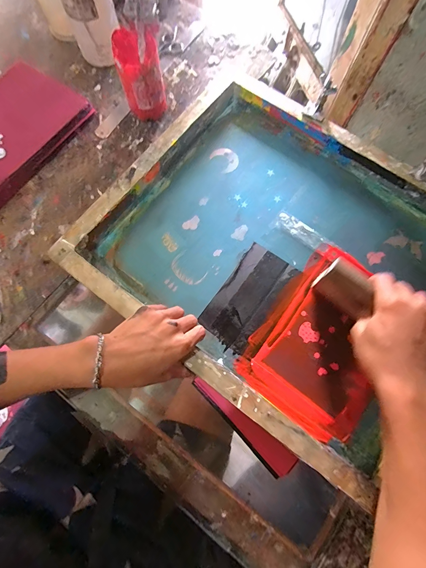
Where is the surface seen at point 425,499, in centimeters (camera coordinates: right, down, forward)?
(16.8, 17.1, 22.6)

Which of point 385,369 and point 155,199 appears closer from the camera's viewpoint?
point 385,369

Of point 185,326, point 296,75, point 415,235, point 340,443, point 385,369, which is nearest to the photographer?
point 385,369

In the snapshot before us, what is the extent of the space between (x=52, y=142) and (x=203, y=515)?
60.4 cm

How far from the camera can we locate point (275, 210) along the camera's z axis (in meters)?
0.471

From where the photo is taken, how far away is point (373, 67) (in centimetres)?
49.1

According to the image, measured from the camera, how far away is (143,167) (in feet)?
1.465

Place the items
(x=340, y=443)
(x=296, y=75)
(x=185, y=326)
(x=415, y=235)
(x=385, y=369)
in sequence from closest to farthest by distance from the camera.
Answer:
(x=385, y=369) < (x=185, y=326) < (x=340, y=443) < (x=415, y=235) < (x=296, y=75)

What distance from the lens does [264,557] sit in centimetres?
35.0

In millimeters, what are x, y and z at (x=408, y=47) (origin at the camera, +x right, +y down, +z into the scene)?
(303, -366, 443)

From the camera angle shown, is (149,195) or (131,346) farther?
(149,195)

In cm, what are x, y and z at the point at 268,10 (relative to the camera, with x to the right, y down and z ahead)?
(12.7, -62.8, 65.7)

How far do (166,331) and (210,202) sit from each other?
0.251 m

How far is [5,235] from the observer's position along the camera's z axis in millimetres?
460

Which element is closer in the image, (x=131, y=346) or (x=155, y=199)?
(x=131, y=346)

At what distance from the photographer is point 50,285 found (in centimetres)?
44.0

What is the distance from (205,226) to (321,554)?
0.461 meters

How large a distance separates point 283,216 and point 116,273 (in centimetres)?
27.8

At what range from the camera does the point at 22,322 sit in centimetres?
42.1

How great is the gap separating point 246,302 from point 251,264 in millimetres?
61

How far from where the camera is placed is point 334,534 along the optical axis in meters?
0.354

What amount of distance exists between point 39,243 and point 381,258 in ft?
1.772

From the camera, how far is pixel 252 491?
0.803 metres
